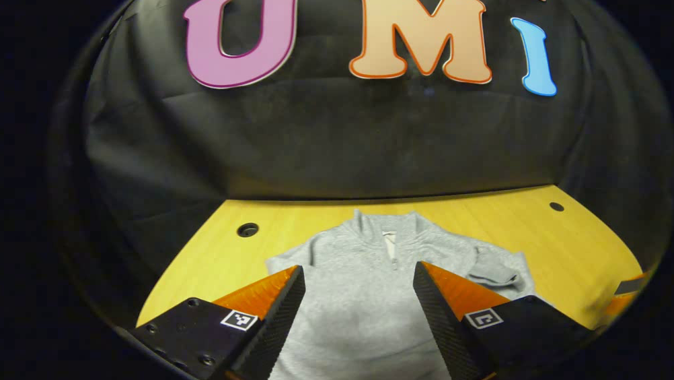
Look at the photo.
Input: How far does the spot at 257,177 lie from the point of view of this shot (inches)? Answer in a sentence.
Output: In this image, the depth of the spot at 257,177 is roughly 19.9 inches.
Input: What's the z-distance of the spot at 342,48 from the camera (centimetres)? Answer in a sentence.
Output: The camera is separated from the spot at 342,48 by 33.2 centimetres.
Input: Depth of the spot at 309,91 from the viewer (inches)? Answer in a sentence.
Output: The estimated depth of the spot at 309,91 from the camera is 15.1 inches.
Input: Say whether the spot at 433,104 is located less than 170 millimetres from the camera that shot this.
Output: No.
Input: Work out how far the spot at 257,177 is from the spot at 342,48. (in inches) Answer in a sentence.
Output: From the spot at 257,177 to the spot at 342,48 it is 15.0 inches.
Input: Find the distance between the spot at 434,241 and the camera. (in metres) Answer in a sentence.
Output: Along the camera's viewing axis, the spot at 434,241 is 0.343 metres out.
